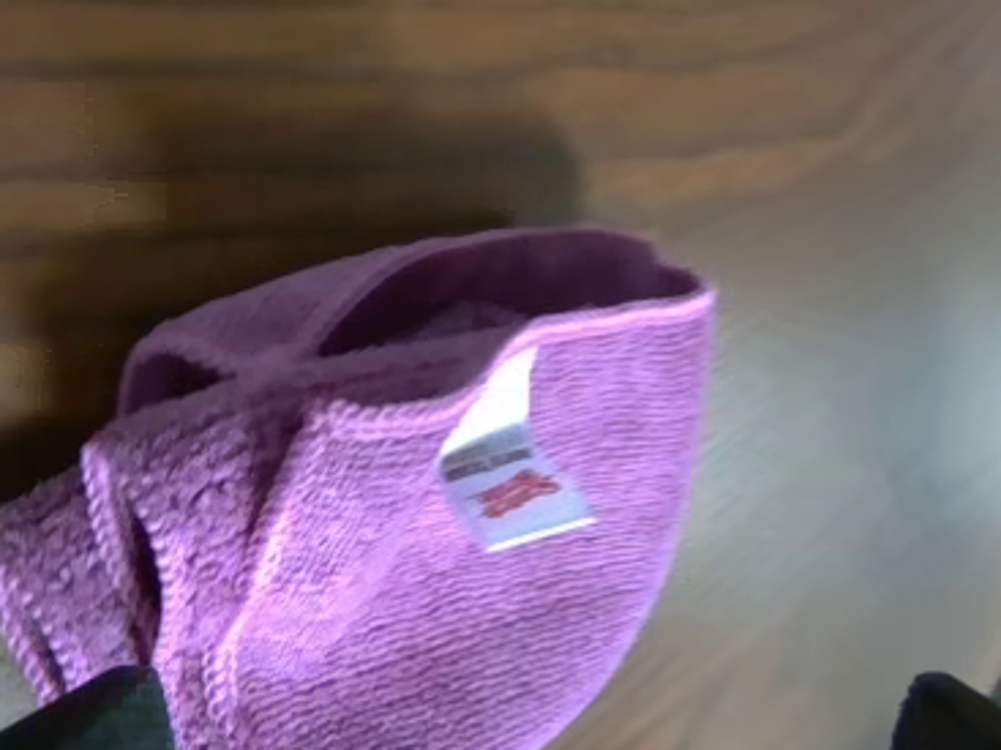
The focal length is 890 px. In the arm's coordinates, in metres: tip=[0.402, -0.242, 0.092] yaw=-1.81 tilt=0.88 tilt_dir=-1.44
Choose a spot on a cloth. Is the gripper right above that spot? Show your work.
Cloth: pixel (246, 557)
Going straight down, the gripper lands at: (244, 583)
Gap right in the picture ≈ 0.001 m
Gap up in the picture ≈ 0.004 m
Picture right, in the arm's axes = (cos(yaw), sin(yaw)) = (cos(-1.81), sin(-1.81)) = (-0.237, -0.972)
Picture up, in the arm's axes = (-sin(yaw), cos(yaw)) = (0.972, -0.237)
Move = gap right × picture right + gap up × picture up = 0.001 × (-0.237, -0.972) + 0.004 × (0.972, -0.237) = (0.004, -0.002) m
Target = tip + move = (0.402, -0.242) + (0.004, -0.002) = (0.406, -0.244) m
Length of the move = √(0.004² + (-0.002)²) = 0.004 m
Lined up (within 0.02 m)? 0.004 < 0.02, so yes
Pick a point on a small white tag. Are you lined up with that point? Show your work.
Small white tag: pixel (519, 503)
Going straight down, the gripper lands at: (244, 583)
Gap right in the picture ≈ 0.041 m
Gap up in the picture ≈ 0.008 m
Picture right, in the arm's axes = (cos(yaw), sin(yaw)) = (cos(-1.81), sin(-1.81)) = (-0.237, -0.972)
Picture up, in the arm's axes = (-sin(yaw), cos(yaw)) = (0.972, -0.237)
Move = gap right × picture right + gap up × picture up = 0.041 × (-0.237, -0.972) + 0.008 × (0.972, -0.237) = (-0.002, -0.042) m
Target = tip + move = (0.402, -0.242) + (-0.002, -0.042) = (0.400, -0.284) m
Length of the move = √((-0.002)² + (-0.042)²) = 0.042 m
Lined up (within 0.02 m)? 0.042 ≥ 0.02, so no
